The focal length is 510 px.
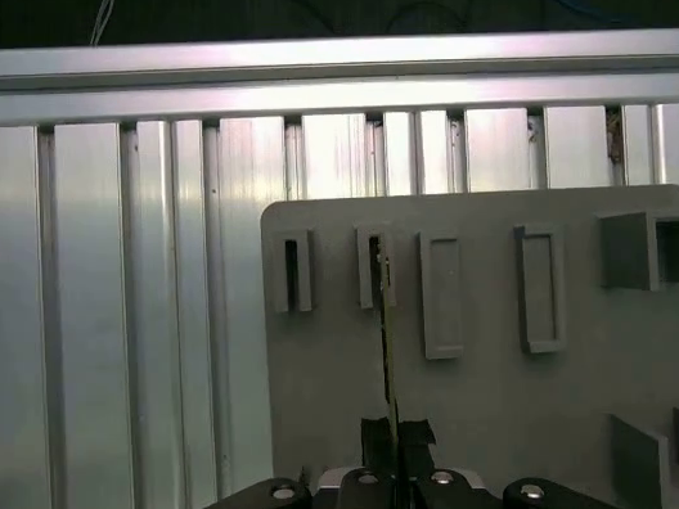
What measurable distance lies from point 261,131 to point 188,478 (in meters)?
0.17

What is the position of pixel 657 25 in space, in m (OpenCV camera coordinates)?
(0.696, -0.502, 1.059)

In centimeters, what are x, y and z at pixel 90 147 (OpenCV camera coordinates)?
(-12.0, -5.2, 24.9)

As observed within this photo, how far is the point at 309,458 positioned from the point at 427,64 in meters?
0.20

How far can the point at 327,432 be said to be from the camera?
239 mm

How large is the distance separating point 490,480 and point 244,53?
235 millimetres

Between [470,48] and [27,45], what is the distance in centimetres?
116.9

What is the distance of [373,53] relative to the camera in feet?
0.80

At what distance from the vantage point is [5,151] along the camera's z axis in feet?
0.82

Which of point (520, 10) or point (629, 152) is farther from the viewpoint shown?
point (520, 10)

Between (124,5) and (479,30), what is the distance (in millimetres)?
756

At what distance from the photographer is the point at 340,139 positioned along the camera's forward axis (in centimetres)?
24.7

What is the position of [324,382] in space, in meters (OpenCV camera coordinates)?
(-0.007, 0.060, 0.239)

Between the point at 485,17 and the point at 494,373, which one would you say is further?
the point at 485,17

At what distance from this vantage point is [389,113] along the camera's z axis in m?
0.25

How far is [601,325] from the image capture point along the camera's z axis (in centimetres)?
23.5

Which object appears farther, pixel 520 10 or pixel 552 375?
pixel 520 10

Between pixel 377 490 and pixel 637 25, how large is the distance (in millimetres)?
1272

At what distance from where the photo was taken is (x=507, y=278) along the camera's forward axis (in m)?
0.23

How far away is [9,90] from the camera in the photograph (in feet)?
0.84

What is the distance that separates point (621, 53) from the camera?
241 millimetres
